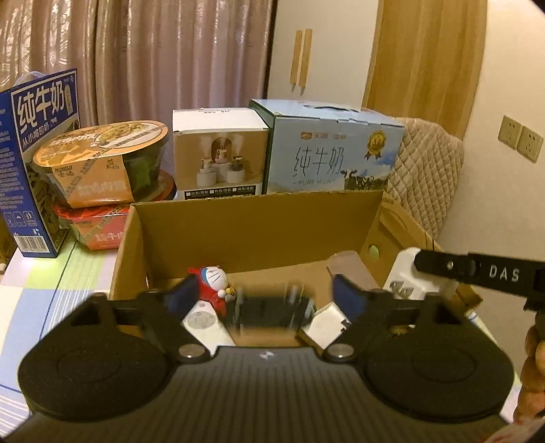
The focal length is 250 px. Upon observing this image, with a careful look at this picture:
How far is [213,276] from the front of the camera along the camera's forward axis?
0.949 feet

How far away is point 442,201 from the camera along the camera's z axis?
700 millimetres

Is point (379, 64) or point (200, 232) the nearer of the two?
point (200, 232)

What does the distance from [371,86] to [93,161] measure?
56.5 cm

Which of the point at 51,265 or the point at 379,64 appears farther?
the point at 379,64

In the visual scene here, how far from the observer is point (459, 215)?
2.430ft

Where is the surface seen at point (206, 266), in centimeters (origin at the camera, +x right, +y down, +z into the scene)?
(-7.4, 6.2, 30.1)

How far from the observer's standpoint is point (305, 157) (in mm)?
377

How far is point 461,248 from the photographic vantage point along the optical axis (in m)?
0.739

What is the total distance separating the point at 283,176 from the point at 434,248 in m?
0.238

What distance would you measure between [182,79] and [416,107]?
1.026 m

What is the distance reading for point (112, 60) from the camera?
0.863 meters

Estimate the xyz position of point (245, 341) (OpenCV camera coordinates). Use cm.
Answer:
(-2.5, 14.2, 26.4)

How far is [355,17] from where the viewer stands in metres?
0.474

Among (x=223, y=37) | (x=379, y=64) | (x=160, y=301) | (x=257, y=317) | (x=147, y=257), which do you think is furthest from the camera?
(x=223, y=37)

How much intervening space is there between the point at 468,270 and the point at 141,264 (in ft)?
0.960

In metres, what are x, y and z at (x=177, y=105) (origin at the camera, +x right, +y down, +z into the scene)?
(-0.447, -0.551, 1.129)

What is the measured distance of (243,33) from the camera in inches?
40.65

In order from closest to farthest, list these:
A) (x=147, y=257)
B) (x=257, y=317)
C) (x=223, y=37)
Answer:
(x=257, y=317), (x=147, y=257), (x=223, y=37)

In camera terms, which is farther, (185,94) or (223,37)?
(185,94)

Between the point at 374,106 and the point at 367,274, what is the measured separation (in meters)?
0.409

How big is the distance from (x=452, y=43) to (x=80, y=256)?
1028mm

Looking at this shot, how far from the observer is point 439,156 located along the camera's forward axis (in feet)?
2.006
